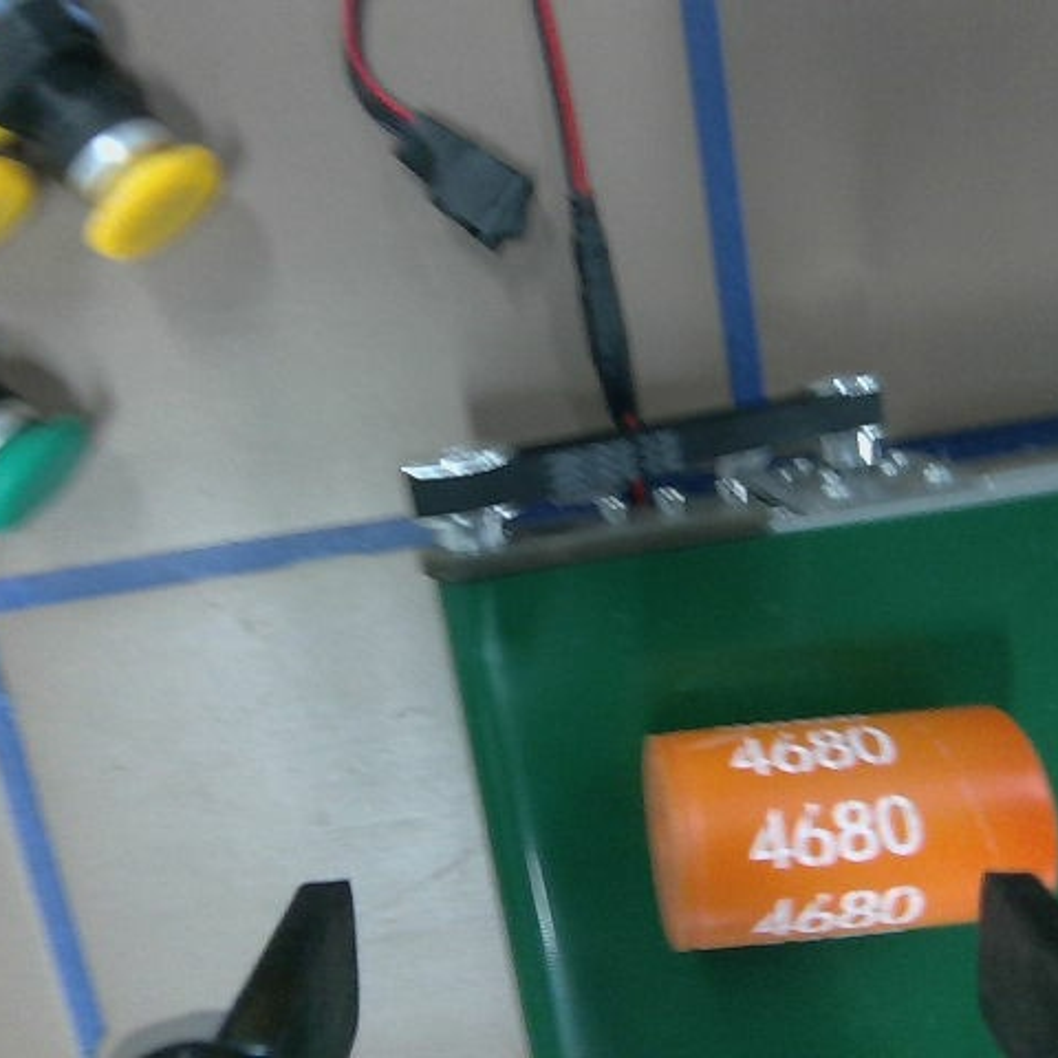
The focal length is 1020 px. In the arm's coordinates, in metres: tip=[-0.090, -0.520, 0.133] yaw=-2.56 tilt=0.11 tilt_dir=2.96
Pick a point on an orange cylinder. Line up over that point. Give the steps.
Orange cylinder: at (840, 825)
Where the gripper would land: (606, 709)
Error right in the image ≈ 0.046 m
Error up in the image ≈ -0.015 m
Image right, in the arm's axes = (cos(yaw), sin(yaw)) = (cos(-2.56), sin(-2.56)) = (-0.836, -0.549)
Image up, in the arm's axes = (-sin(yaw), cos(yaw)) = (0.549, -0.836)
Move = error right × image right + error up × image up = 0.046 × (-0.836, -0.549) + (-0.015) × (0.549, -0.836) = (-0.047, -0.013) m
New position = tip + move = (-0.090, -0.520) + (-0.047, -0.013) = (-0.137, -0.533) m
Distance to move = √((-0.047)² + (-0.013)²) = 0.049 m
Already lined up (within 0.02 m)? 0.049 ≥ 0.02, so no
